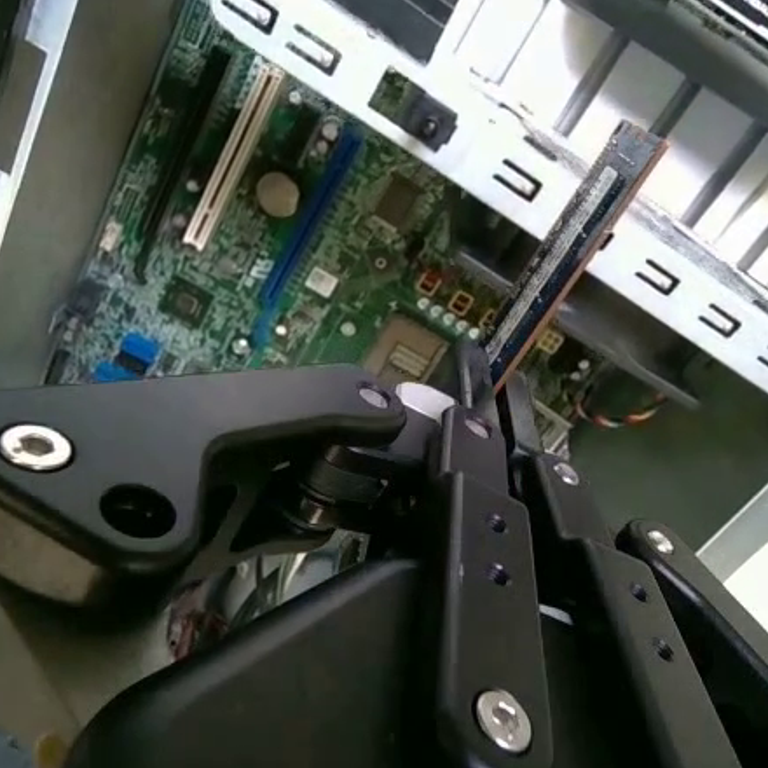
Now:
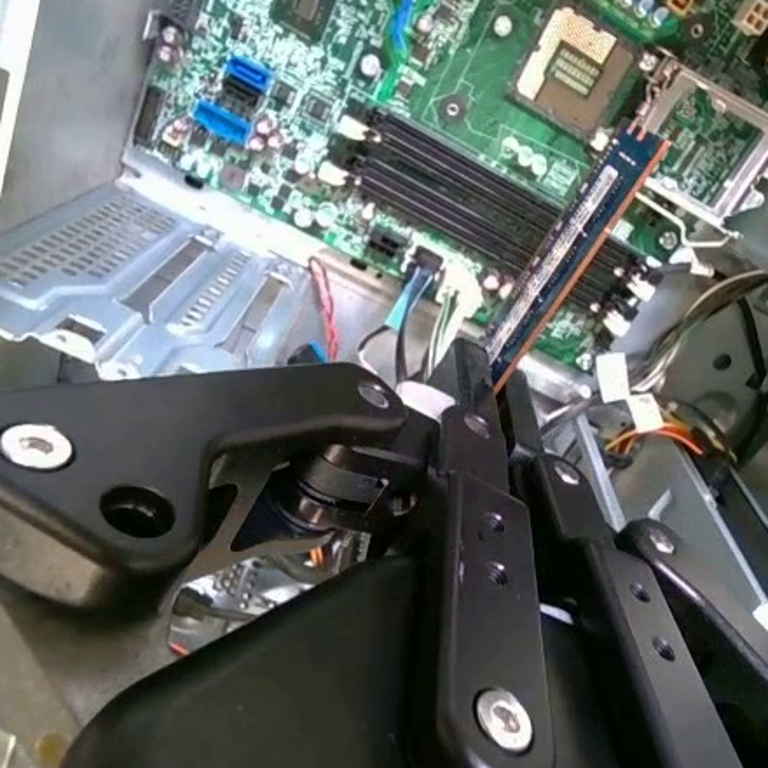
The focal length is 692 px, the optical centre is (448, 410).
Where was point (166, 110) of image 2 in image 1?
[71, 367]
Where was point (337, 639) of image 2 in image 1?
on the gripper
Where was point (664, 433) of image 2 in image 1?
hidden
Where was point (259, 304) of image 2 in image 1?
hidden
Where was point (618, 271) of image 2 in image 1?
hidden
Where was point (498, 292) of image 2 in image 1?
hidden
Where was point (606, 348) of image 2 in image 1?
hidden
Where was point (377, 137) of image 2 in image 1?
hidden
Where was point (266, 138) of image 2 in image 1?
hidden
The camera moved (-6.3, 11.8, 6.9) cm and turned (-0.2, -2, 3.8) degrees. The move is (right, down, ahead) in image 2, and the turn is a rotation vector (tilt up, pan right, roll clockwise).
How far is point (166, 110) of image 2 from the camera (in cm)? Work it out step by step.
Same point in image 1: (71, 367)
Lens distortion: small
Without the rotation = (71, 367) rotated by (0.2, 2, -3.8) degrees = (100, 389)
Disparity in y = 389 - 110 = 279 px
Pixels from centre = 389 - 410 = -21 px
Depth = (focal length × move down - pixels from centre × move ahead) / disparity = (692 × 11.8 - (-21) × 6.9) / 279 = (8165.6 - (-144.9)) / 279 = 8310.5 / 279 = 29.8 cm
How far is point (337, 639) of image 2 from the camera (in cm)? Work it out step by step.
Same point in image 1: it moves with the camera, so can't triangulate
Depth by eye ≈ 7.2 cm
